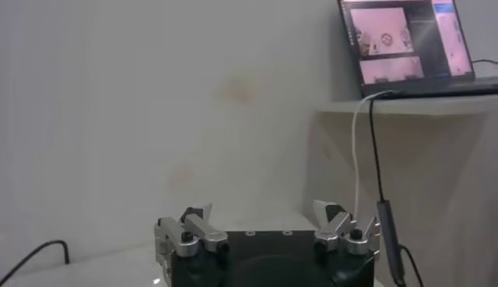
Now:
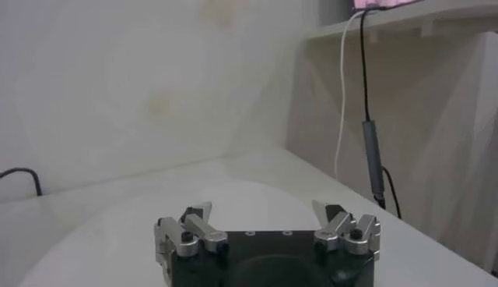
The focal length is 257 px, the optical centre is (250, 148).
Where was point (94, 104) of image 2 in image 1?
[123, 178]
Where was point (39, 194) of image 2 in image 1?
[66, 262]
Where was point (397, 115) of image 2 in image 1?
[414, 176]
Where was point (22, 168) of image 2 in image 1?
[56, 240]
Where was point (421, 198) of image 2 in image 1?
[448, 260]
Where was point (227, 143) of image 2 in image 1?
[244, 210]
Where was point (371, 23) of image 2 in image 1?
[379, 110]
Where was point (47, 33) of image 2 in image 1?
[88, 118]
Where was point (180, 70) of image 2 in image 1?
[202, 144]
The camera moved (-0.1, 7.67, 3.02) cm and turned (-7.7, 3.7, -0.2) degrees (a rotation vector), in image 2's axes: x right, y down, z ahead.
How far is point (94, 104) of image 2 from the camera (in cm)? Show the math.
In image 1: (123, 178)
Lens distortion: small
With the camera's turn undone = (123, 178) rotated by (7.7, -3.7, 0.2) degrees = (103, 143)
Disparity in y = 143 - 104 = 39 px
Pixels from centre = 143 - 148 = -5 px
Depth = (focal length * move down - pixels from centre * move ahead) / disparity = (257 * 7.67 - (-5) * 3.02) / 39 = (1971.19 - (-15.1)) / 39 = 1986.29 / 39 = 50.9 cm
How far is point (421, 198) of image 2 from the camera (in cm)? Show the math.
In image 1: (448, 260)
Lens distortion: small
With the camera's turn undone = (448, 260) rotated by (7.7, -3.7, 0.2) degrees = (414, 218)
Disparity in y = 218 - 198 = 20 px
Pixels from centre = 218 - 148 = 70 px
Depth = (focal length * move down - pixels from centre * move ahead) / disparity = (257 * 7.67 - 70 * 3.02) / 20 = (1971.19 - 211.4) / 20 = 1759.79 / 20 = 88.0 cm
